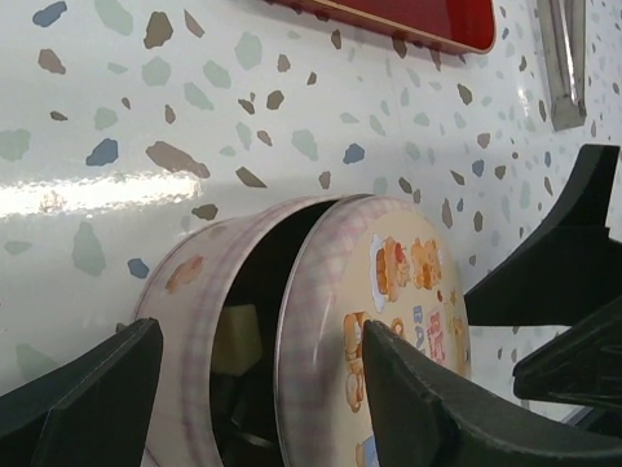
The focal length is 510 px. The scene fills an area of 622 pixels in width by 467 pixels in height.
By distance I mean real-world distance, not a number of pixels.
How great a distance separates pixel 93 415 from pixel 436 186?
29.6 cm

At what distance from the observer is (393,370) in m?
0.110

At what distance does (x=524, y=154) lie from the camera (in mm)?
443

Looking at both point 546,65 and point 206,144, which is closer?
point 206,144

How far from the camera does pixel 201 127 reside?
0.235m

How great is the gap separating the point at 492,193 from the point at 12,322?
1.117ft

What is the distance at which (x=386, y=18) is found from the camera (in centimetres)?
33.4

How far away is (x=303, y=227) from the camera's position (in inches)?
7.50

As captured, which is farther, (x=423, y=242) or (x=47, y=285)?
(x=423, y=242)

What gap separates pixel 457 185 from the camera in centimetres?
36.9

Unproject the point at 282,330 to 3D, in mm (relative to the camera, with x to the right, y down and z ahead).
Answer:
(-9, 29, 152)

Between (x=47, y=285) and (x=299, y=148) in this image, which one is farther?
(x=299, y=148)

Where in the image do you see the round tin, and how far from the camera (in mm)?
(182, 322), 168 mm

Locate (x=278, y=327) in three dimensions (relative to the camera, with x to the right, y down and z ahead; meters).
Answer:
(-0.010, 0.029, 0.153)

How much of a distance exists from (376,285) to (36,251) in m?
0.126

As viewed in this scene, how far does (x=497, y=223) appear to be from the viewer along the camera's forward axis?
0.398m

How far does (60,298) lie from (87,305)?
0.011 metres

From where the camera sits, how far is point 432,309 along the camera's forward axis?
0.210m

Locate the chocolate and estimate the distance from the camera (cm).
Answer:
(241, 330), 19.6 cm
